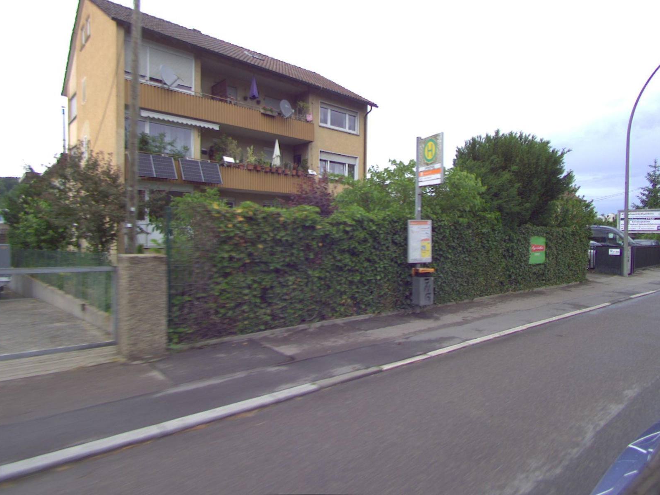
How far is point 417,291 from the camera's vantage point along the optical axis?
8.22 metres

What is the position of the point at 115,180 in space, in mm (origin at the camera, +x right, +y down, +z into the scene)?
(-7336, -2220, 13706)

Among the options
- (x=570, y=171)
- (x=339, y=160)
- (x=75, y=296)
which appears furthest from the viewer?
(x=339, y=160)

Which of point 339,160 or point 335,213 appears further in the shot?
point 339,160

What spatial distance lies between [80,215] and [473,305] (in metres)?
12.3

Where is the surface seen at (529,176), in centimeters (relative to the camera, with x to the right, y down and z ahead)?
(571, -196, 1199)

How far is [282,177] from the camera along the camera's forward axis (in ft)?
66.3

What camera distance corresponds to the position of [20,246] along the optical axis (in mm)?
21052

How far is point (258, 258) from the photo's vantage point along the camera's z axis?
20.1 feet

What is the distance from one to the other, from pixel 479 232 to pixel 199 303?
722 cm

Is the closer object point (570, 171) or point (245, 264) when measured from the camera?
point (245, 264)

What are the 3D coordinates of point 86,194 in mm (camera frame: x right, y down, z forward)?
(-7679, -1589, 12570)

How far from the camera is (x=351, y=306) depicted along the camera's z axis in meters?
7.55

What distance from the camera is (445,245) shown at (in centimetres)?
931

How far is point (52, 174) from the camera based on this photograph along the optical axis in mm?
12159

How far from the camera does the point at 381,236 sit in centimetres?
795

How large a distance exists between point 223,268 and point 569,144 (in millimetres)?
12495

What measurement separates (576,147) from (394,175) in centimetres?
671

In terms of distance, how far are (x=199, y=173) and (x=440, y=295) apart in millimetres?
11651

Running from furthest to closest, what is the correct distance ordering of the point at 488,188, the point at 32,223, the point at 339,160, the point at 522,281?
the point at 339,160, the point at 32,223, the point at 522,281, the point at 488,188

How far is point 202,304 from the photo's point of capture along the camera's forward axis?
561 centimetres

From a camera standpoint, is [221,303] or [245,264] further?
[245,264]

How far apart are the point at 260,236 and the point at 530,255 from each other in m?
9.32
